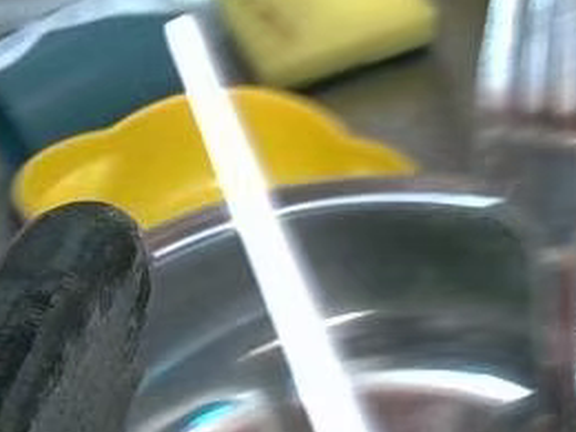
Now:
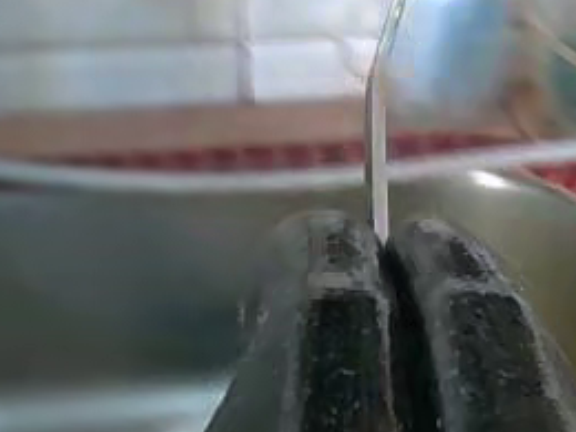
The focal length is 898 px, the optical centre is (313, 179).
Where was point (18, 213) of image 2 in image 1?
out of view
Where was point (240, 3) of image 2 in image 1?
out of view
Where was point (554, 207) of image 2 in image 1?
out of view
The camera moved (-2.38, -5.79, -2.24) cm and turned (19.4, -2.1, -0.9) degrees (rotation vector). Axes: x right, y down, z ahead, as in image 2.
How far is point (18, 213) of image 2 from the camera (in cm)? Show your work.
Same point in image 1: out of view, so can't triangulate
Depth by eye: about 45.0 cm
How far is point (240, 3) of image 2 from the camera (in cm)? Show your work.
Same point in image 1: out of view, so can't triangulate
Depth by eye: about 50.1 cm
